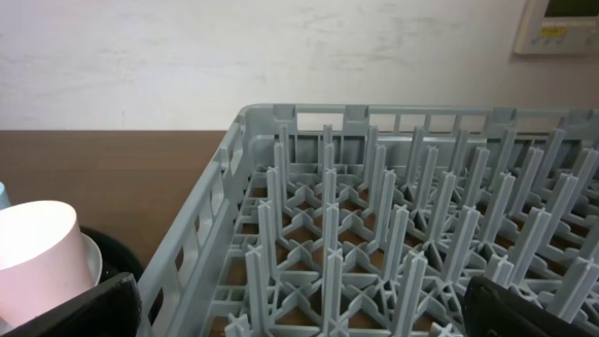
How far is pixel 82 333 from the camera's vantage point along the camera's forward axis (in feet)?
0.230

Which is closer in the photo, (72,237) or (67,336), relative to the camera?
(67,336)

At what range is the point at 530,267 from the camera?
0.314 metres

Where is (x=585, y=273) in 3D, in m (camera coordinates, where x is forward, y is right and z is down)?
(0.240, 0.206, 0.076)

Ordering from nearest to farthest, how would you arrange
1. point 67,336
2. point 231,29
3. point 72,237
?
point 67,336
point 72,237
point 231,29

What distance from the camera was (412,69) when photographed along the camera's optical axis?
1.866ft

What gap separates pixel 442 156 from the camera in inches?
18.14

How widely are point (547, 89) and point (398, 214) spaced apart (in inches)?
19.60

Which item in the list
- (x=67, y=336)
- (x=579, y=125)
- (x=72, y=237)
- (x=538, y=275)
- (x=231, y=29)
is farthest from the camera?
(x=231, y=29)

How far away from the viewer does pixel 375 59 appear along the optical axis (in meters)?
0.562

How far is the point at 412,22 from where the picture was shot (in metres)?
0.533

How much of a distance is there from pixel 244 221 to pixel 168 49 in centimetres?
36.0

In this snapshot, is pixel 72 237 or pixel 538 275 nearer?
pixel 72 237

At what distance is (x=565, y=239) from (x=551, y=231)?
4.0 centimetres

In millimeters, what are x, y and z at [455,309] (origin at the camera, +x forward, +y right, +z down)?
(269, 126, 114)

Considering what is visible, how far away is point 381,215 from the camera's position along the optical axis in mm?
332

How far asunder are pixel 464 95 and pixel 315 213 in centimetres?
38.7

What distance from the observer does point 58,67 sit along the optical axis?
584 mm

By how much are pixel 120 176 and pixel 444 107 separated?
1.518 ft

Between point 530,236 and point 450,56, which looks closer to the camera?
point 530,236

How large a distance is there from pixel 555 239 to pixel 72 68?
0.755 m

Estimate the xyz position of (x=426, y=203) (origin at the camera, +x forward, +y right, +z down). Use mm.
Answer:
(389, 148, 41)

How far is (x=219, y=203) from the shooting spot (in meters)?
0.307
